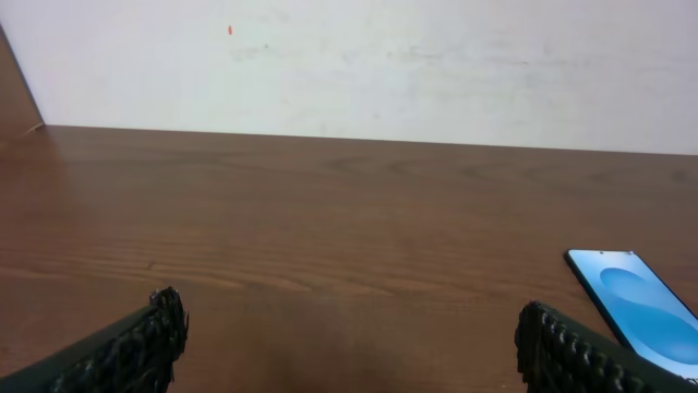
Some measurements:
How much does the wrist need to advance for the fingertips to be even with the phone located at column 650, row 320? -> 15 centimeters
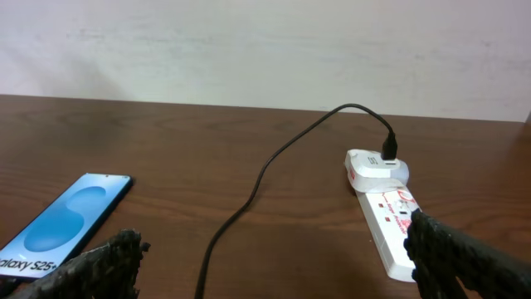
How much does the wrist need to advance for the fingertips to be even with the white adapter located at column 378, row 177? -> 20 centimeters
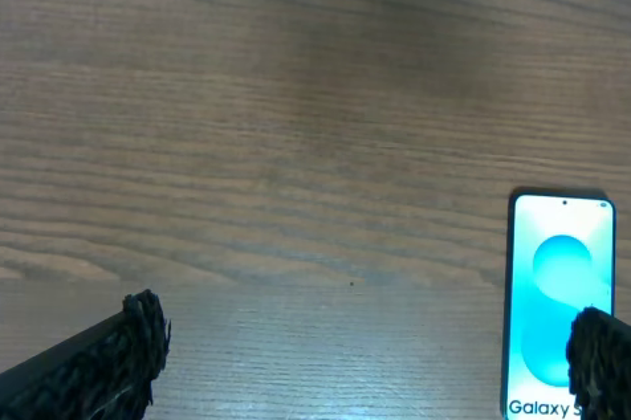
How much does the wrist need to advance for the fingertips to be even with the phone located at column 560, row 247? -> 18 centimeters
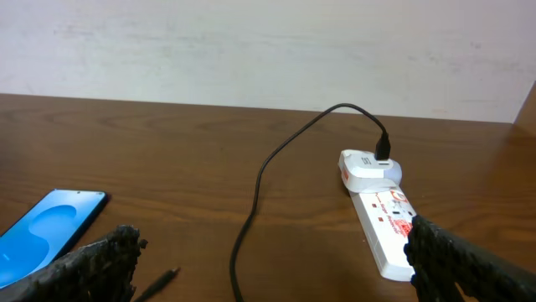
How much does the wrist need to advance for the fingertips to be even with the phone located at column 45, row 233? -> 14 centimeters
